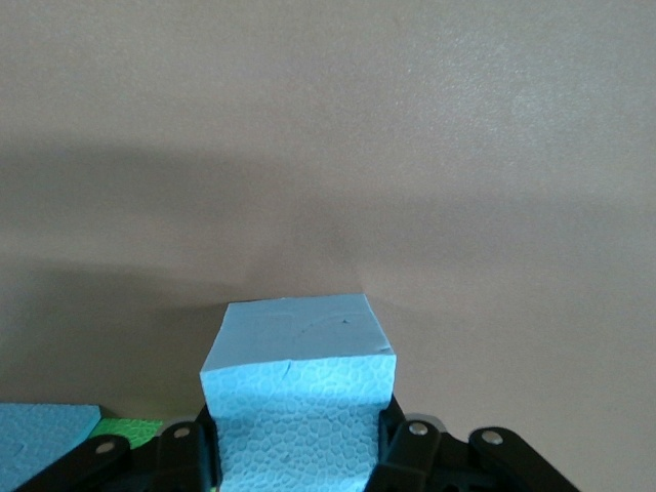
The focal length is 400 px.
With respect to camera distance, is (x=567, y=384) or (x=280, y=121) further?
(x=567, y=384)

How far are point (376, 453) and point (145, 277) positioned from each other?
116 millimetres

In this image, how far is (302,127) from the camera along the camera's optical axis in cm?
15.6

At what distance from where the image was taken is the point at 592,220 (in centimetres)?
17.5

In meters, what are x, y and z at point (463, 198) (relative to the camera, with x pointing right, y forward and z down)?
(0.057, 0.168, -0.021)

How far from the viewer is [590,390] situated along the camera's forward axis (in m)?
0.199

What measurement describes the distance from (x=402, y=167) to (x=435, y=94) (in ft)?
0.101

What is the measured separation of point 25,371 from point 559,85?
260mm

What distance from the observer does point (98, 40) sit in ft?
0.471

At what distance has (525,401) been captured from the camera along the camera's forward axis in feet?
0.651

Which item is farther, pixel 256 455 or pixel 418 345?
pixel 418 345

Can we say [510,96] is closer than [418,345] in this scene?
Yes

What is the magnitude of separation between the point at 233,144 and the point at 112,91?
0.158ft

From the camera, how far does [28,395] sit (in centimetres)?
18.0

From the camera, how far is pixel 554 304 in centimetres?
18.5

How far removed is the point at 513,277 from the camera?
0.180 meters

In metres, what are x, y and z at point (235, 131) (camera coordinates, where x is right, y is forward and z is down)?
(-0.037, 0.155, -0.045)

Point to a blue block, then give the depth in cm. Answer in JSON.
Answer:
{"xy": [297, 394], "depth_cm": 12.0}
